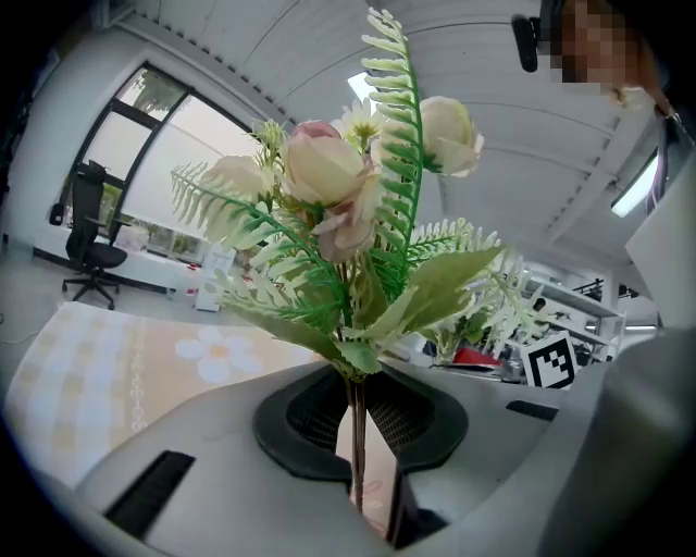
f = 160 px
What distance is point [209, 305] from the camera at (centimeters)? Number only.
165

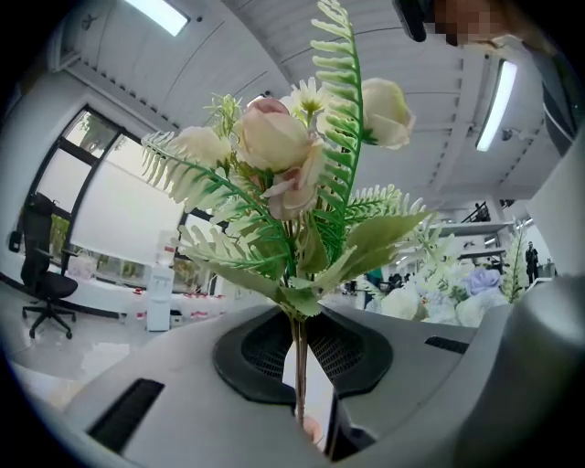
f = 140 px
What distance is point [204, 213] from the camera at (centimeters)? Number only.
241

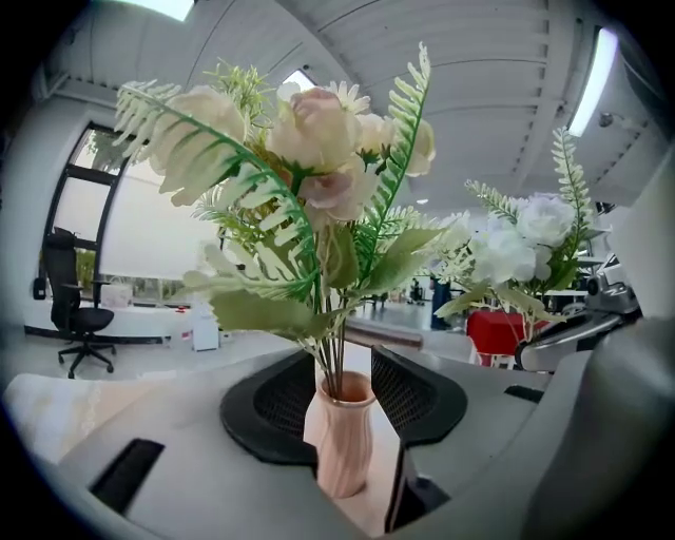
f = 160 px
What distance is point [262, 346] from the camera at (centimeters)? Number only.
187

